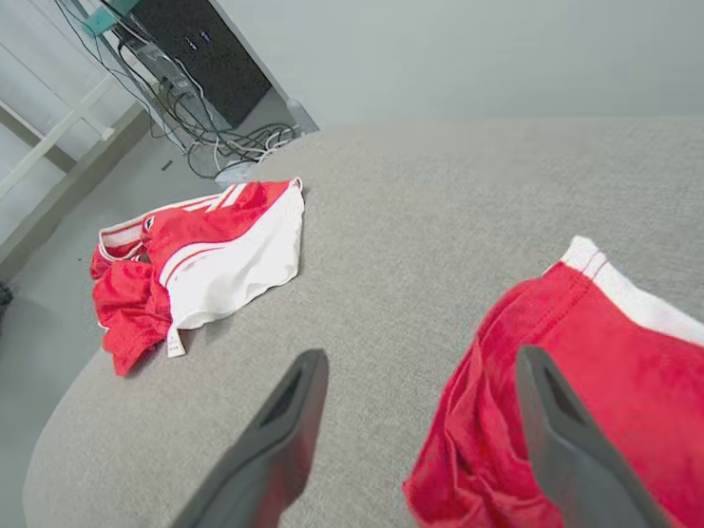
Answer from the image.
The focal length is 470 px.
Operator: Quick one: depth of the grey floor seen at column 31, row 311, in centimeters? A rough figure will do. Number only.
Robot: 181
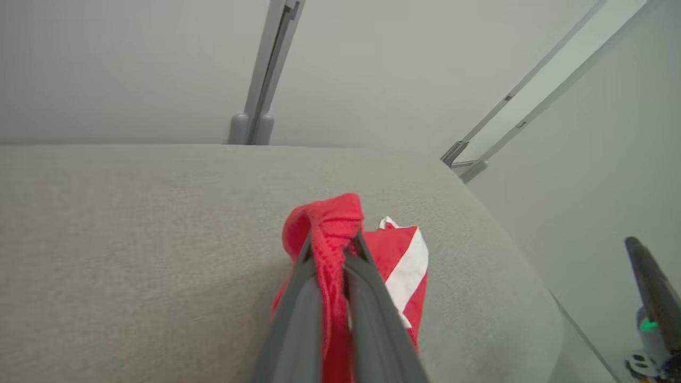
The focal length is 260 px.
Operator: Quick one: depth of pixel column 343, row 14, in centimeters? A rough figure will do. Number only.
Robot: 55
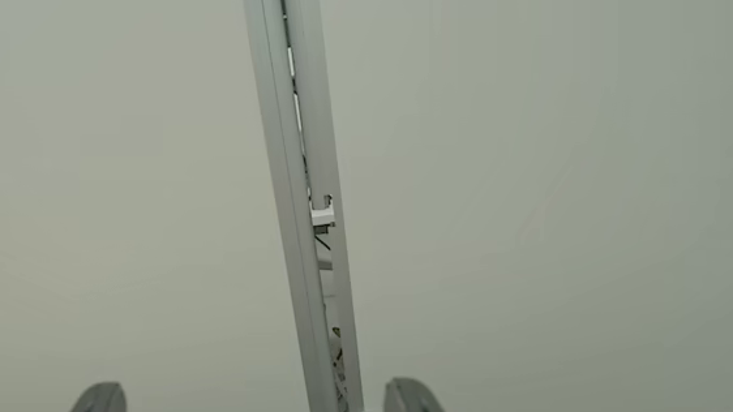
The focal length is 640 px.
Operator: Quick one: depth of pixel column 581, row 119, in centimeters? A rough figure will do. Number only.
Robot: 69
